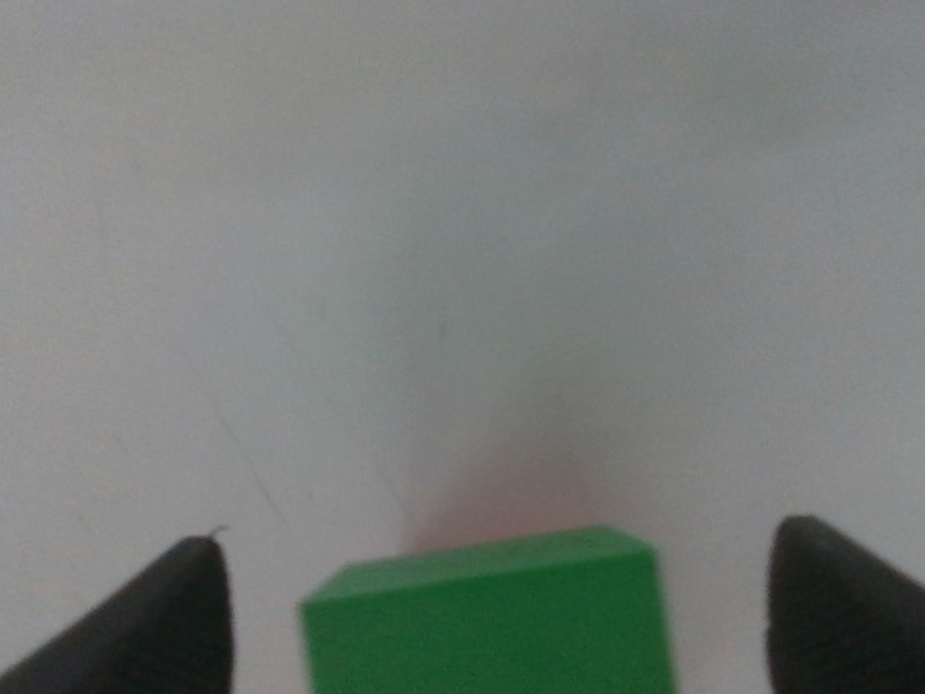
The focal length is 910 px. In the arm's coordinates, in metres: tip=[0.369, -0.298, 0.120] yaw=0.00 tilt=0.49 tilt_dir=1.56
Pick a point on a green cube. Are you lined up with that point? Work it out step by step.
Green cube: pixel (485, 644)
Where the gripper would land: (506, 584)
Offset right in the picture ~ -0.003 m
Offset up in the picture ~ -0.007 m
Picture right, in the arm's axes = (cos(yaw), sin(yaw)) = (cos(0.00), sin(0.00)) = (1.000, 0.000)
Picture up, in the arm's axes = (-sin(yaw), cos(yaw)) = (0.000, 1.000)
Move = offset right * picture right + offset up * picture up = -0.003 * (1.000, 0.000) + (-0.007) * (0.000, 1.000) = (-0.003, -0.007) m
New position = tip + move = (0.369, -0.298) + (-0.003, -0.007) = (0.366, -0.305) m
Length of the move = sqrt((-0.003)**2 + (-0.007)**2) = 0.008 m
Lined up (within 0.02 m)? 0.008 < 0.02, so yes
